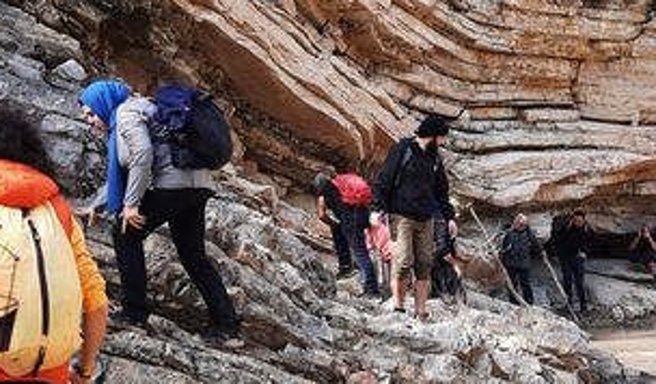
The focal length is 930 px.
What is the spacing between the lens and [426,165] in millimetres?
8411

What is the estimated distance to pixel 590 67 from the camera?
1988cm

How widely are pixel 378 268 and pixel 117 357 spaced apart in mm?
8852

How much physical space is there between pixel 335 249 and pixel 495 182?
5684mm

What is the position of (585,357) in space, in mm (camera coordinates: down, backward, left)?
(1738, -10077, -2718)

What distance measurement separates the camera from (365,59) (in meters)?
17.0

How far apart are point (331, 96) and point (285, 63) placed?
1095mm

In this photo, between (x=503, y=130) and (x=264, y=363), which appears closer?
(x=264, y=363)

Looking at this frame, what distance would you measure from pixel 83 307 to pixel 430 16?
14.8 m

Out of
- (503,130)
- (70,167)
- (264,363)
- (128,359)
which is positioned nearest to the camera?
(128,359)

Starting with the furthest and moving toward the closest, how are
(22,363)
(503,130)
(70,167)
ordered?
(503,130) → (70,167) → (22,363)

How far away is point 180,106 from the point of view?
5.74 meters

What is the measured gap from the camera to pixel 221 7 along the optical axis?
44.1 ft

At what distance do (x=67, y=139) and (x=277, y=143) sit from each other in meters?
7.16

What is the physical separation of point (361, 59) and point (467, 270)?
4.33 m

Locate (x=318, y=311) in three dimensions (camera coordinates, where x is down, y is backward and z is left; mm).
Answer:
(1001, -7859, 87)

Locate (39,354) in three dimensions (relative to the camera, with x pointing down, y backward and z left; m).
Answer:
(0.50, -2.83, 0.88)

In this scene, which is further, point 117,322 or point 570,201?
point 570,201

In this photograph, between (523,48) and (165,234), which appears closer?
(165,234)

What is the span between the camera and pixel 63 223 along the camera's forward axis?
3.11m

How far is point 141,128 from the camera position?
5637 millimetres

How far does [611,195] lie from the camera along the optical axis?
20128 millimetres

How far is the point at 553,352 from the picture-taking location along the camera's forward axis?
9850mm
